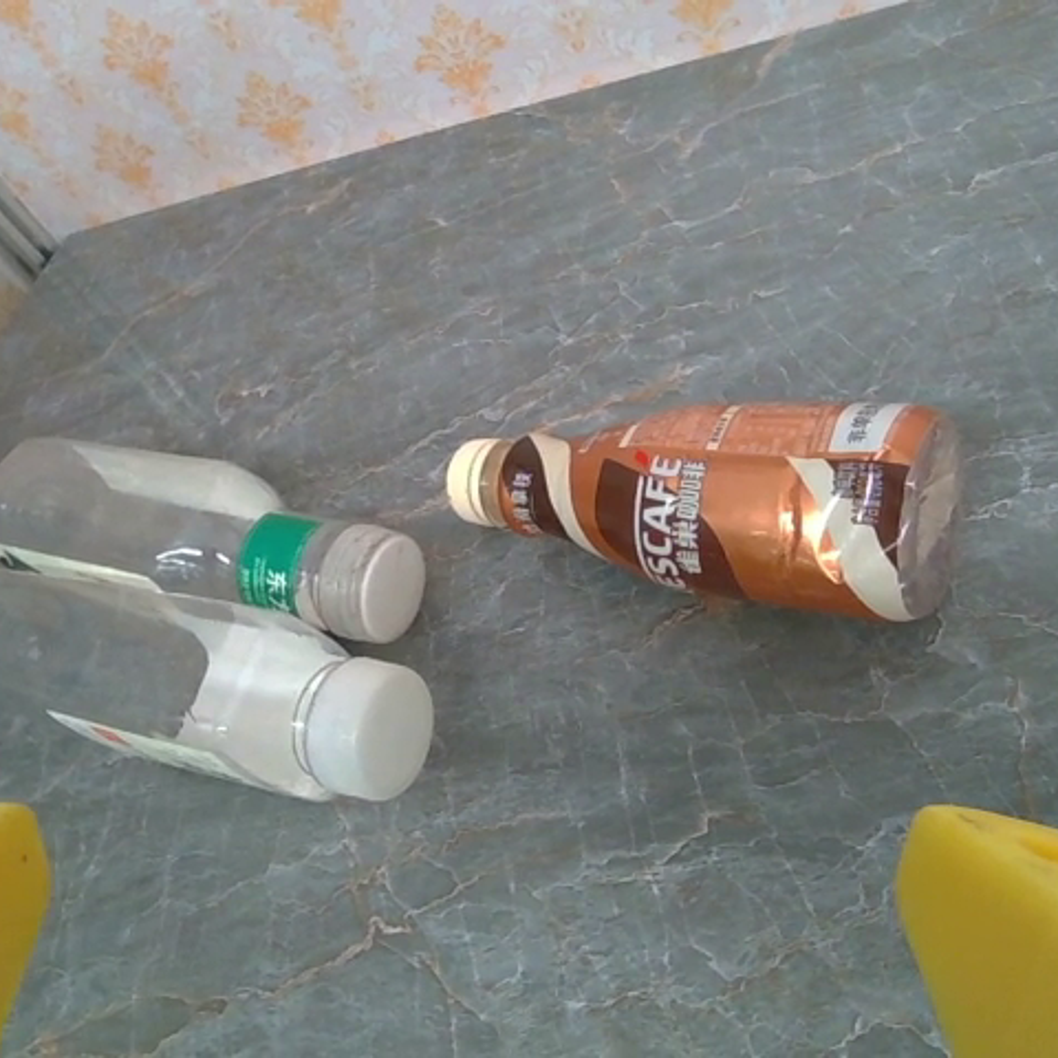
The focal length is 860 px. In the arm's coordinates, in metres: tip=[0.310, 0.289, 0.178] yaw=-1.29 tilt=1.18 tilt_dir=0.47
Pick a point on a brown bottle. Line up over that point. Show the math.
Brown bottle: pixel (748, 508)
Going straight down, the gripper lands at: (745, 1048)
Gap right in the image ~ 0.034 m
Gap up in the image ~ 0.117 m
Image right, in the arm's axes = (cos(yaw), sin(yaw)) = (cos(-1.29), sin(-1.29)) = (0.277, -0.961)
Image up, in the arm's axes = (-sin(yaw), cos(yaw)) = (0.961, 0.277)
Move = gap right * image right + gap up * image up = 0.034 * (0.277, -0.961) + 0.117 * (0.961, 0.277) = (0.122, 0.000) m
Target = tip + move = (0.310, 0.289) + (0.122, 0.000) = (0.432, 0.289) m
Length of the move = sqrt(0.122**2 + 0.000**2) = 0.122 m
Lined up already (within 0.02 m)? 0.122 >= 0.02, so no
